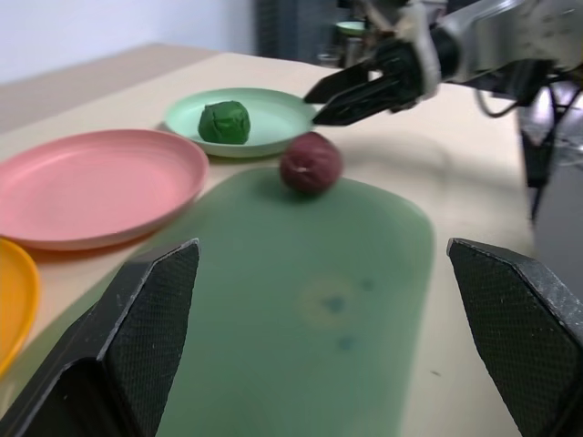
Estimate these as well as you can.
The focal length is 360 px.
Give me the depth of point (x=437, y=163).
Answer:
415 millimetres
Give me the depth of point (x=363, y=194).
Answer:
353 millimetres
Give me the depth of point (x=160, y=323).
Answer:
74 millimetres
